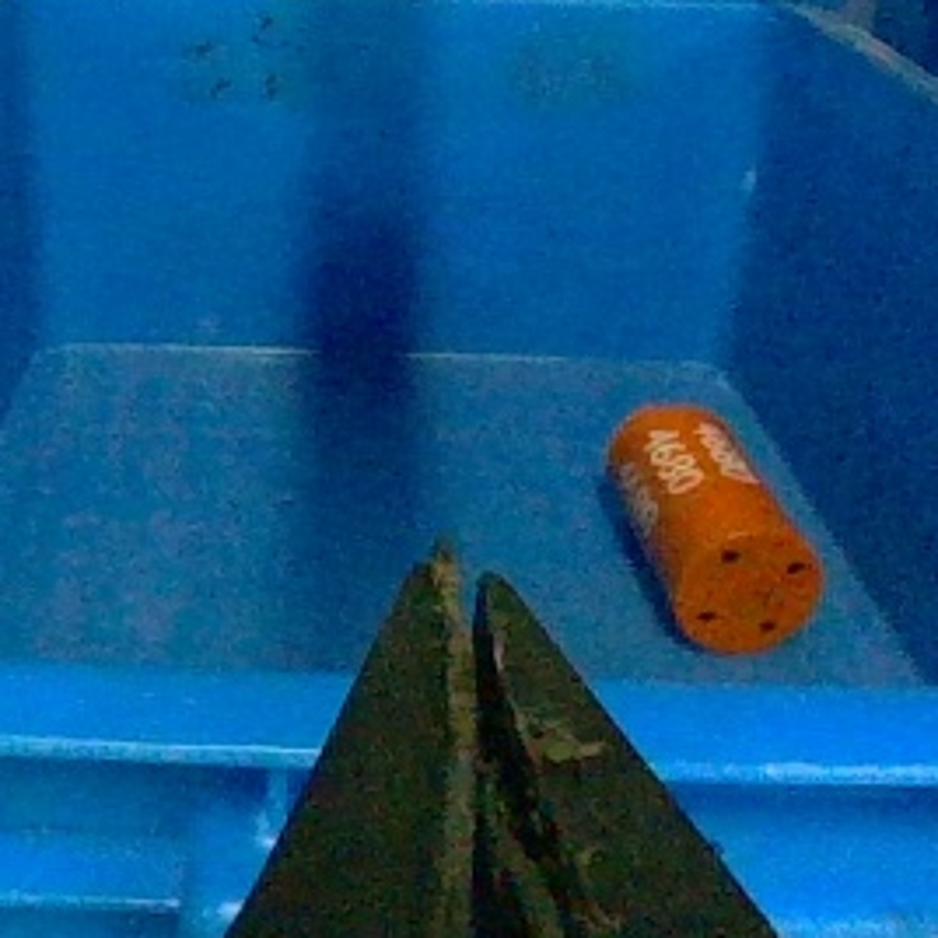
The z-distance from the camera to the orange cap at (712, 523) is 16 inches.
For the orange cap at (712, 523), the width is 2 inches.
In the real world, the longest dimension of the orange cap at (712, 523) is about 3 inches.
